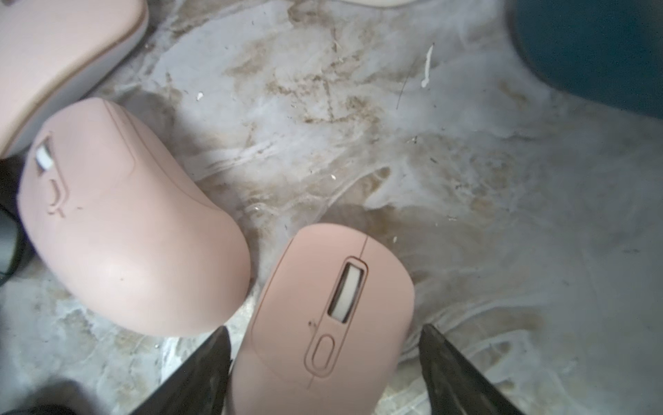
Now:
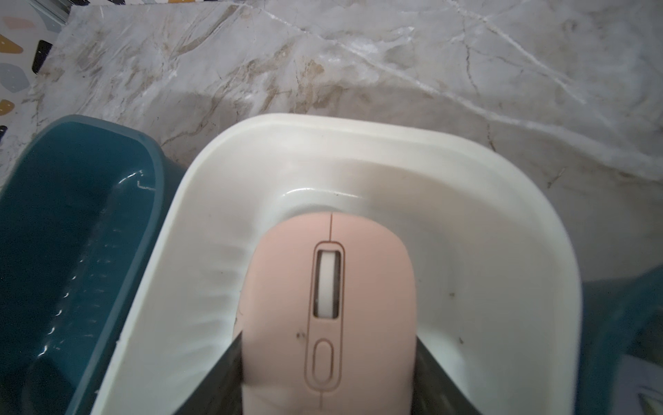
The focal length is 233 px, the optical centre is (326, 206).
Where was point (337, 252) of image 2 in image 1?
moved
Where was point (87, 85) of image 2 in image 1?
out of view
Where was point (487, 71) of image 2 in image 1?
out of view
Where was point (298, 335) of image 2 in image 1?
moved
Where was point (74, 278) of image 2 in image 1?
out of view
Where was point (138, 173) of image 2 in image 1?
out of view
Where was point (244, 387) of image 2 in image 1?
moved
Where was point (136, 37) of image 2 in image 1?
out of view
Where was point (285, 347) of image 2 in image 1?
moved
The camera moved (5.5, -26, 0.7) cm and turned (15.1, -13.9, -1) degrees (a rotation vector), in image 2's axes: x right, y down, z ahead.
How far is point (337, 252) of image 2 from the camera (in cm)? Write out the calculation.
Same point in image 1: it moved, so can't triangulate
Depth by eye ≈ 7.7 cm
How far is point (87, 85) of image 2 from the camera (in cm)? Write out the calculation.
Same point in image 1: out of view, so can't triangulate
Depth by eye ≈ 29.8 cm
